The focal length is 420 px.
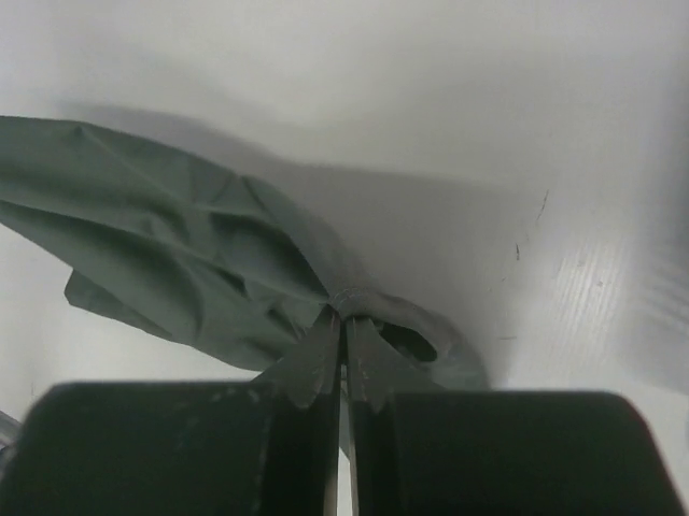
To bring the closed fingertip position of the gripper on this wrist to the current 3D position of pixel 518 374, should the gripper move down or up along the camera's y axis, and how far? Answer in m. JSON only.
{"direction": "down", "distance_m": 0.071}

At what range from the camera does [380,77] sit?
35.2cm

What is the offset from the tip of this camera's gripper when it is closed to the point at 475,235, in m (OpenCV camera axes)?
(0.105, -0.040, 0.186)

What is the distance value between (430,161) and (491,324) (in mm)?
141

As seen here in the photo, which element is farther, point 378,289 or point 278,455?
point 378,289

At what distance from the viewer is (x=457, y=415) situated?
3.2 centimetres

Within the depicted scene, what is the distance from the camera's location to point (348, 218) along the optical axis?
0.379 m

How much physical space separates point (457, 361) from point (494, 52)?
0.243 metres

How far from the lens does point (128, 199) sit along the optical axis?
35.2 cm

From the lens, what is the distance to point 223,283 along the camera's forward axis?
0.353 metres

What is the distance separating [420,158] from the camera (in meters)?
0.346

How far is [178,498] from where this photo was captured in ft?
0.095

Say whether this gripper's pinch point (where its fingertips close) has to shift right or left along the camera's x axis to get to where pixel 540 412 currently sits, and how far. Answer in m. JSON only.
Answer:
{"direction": "right", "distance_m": 0.016}

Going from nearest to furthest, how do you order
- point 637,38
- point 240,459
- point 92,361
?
point 240,459 → point 637,38 → point 92,361

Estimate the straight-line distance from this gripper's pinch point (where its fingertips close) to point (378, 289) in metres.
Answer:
0.226

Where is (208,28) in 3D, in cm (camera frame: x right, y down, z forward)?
(-13.8, -23.6, 41.7)

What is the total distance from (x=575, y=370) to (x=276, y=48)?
37.6 centimetres

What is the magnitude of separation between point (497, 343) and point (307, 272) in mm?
163

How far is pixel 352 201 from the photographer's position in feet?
1.230

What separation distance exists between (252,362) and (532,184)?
0.940 ft

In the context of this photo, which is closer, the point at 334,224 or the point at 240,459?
the point at 240,459

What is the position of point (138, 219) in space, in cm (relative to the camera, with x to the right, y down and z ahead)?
(-17.5, -3.7, 35.2)

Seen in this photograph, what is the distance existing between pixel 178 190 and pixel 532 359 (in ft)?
1.016

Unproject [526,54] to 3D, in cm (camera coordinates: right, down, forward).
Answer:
(13.3, -15.4, 30.5)

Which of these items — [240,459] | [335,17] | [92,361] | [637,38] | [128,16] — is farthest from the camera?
[92,361]

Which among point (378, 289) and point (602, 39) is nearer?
point (602, 39)

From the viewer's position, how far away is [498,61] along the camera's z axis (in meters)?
0.313
